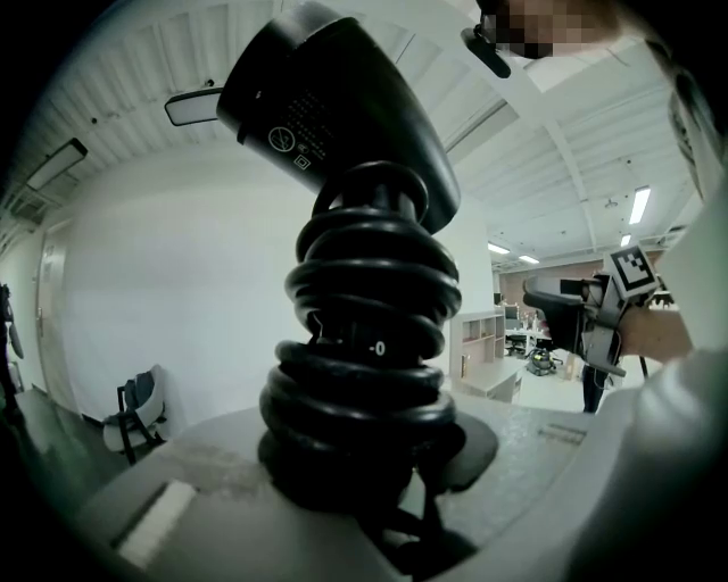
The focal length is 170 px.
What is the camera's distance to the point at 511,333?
2964 mm

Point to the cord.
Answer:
[370, 307]

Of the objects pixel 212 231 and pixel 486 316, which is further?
pixel 486 316

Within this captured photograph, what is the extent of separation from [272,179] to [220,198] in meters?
0.409

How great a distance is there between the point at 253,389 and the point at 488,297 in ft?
8.085

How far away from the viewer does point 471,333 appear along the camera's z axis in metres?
1.586

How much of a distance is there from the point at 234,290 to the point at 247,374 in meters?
0.553

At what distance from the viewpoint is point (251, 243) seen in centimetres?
99.8

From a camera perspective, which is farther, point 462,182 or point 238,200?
point 462,182

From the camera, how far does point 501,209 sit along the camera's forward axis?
6.720 feet

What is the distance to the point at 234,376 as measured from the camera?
89.6cm

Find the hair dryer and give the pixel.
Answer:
(341,125)

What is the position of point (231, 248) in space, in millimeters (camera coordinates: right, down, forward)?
(-880, -289, 947)

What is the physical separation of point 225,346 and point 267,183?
3.850ft

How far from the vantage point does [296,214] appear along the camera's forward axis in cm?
111.4

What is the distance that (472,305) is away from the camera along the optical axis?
5.528 ft

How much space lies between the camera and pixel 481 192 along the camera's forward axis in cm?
174.3

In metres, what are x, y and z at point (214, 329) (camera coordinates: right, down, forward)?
(-0.961, 0.236, 0.877)
